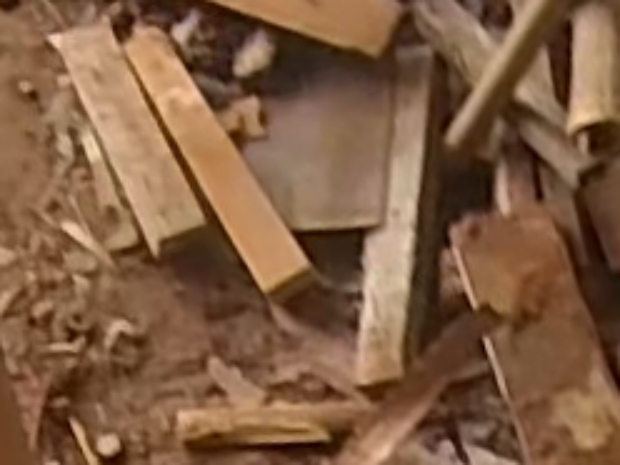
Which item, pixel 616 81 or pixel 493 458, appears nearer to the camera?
pixel 616 81

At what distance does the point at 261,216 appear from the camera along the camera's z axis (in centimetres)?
149.4

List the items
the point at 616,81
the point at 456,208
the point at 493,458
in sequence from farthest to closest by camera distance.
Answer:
the point at 456,208, the point at 493,458, the point at 616,81

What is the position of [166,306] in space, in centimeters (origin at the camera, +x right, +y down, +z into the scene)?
(-14.8, 7.6, 149.3)

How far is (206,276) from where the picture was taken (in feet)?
4.945

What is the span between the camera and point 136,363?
146.0cm

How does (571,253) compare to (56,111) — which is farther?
(56,111)

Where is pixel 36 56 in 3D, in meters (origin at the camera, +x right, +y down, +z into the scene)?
(-0.314, -0.203, 1.665)

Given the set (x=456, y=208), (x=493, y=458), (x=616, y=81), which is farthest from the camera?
(x=456, y=208)

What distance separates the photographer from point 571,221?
4.896 ft

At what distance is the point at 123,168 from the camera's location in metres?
1.551

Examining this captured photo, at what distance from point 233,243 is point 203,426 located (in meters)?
0.191

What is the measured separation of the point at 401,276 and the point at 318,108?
10.15 inches

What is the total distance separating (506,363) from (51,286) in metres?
0.470

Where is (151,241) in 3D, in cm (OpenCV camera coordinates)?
(-16.4, 0.9, 150.3)

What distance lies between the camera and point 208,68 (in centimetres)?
165.6

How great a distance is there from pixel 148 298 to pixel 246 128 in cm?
23.1

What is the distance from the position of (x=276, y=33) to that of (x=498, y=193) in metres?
0.303

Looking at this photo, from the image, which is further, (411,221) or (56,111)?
(56,111)

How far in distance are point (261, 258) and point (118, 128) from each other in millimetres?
231

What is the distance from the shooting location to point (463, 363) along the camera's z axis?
1413mm

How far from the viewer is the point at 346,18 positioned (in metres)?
1.575

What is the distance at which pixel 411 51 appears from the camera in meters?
1.599
